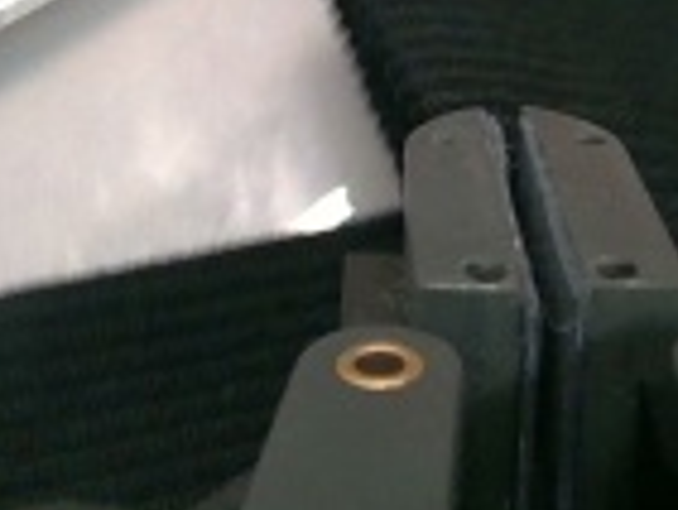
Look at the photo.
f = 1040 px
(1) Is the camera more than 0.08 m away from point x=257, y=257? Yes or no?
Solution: Yes.
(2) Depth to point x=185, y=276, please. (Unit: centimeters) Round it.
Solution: 11 cm.
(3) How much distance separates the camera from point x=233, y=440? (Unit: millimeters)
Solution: 99 mm.
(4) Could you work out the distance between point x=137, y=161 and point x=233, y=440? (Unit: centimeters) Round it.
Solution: 6 cm.
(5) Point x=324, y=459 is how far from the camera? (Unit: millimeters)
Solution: 64 mm.
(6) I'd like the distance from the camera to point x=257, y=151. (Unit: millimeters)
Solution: 145 mm.
